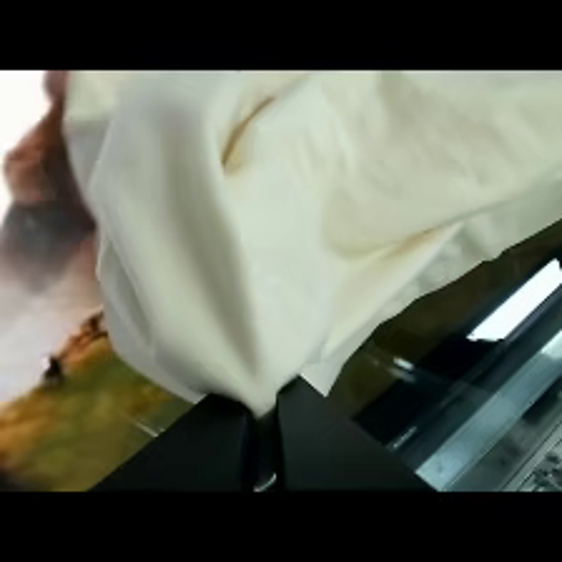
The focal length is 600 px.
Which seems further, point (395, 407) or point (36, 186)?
point (395, 407)

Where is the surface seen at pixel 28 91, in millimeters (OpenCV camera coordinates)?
(-113, -97, 292)

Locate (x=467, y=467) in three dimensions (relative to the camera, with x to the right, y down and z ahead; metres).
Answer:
(0.183, 0.158, 0.535)

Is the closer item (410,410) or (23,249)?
(23,249)

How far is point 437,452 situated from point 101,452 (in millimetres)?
299

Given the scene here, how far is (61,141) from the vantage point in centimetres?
30.3

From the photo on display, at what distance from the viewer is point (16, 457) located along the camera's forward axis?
1.040 ft

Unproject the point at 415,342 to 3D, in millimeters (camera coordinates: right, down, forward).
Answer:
(129, 44, 508)

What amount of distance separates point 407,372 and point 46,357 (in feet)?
1.004

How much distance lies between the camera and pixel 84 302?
0.319 m

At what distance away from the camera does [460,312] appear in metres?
0.538

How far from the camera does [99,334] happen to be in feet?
1.072

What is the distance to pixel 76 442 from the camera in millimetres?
329

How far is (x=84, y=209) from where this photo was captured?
0.313 meters

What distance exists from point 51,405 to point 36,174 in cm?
12.0

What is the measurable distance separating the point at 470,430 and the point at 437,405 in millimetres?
39

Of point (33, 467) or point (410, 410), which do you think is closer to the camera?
point (33, 467)

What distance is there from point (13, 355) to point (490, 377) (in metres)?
0.424

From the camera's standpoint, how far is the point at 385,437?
499 mm

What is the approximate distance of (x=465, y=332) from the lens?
0.544m

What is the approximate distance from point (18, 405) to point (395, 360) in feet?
0.982
